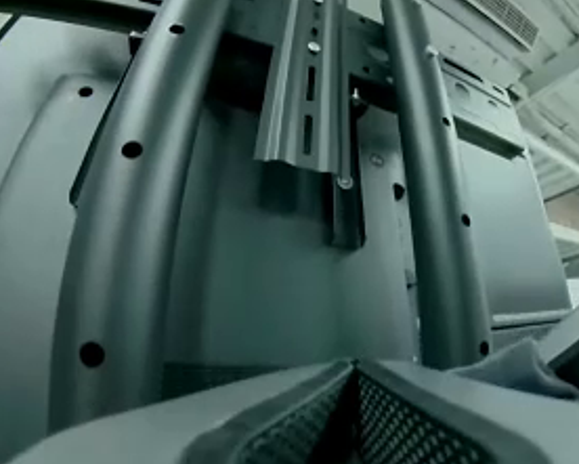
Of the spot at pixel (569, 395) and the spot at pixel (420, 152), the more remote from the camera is the spot at pixel (420, 152).
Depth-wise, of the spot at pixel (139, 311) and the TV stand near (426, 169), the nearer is the spot at pixel (139, 311).
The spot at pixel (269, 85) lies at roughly 9.8 inches from the camera.
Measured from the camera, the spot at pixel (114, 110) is 6.2 inches away.
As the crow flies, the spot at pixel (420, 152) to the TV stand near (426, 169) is 0.7 inches.
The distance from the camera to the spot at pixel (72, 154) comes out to 8.9 inches.
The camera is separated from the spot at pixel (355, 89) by 11.8 inches.
